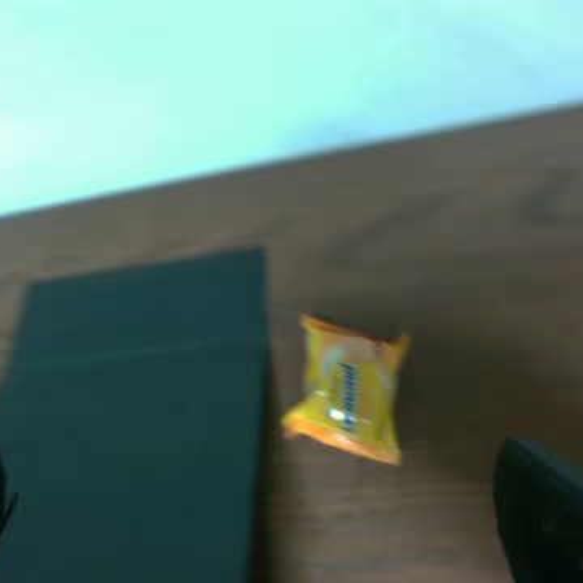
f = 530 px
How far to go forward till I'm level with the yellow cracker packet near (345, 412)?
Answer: 16.1 centimetres
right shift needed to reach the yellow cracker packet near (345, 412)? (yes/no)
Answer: Yes
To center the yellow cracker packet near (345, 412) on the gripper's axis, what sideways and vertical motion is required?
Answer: Right: 5.6 centimetres, down: 10.8 centimetres
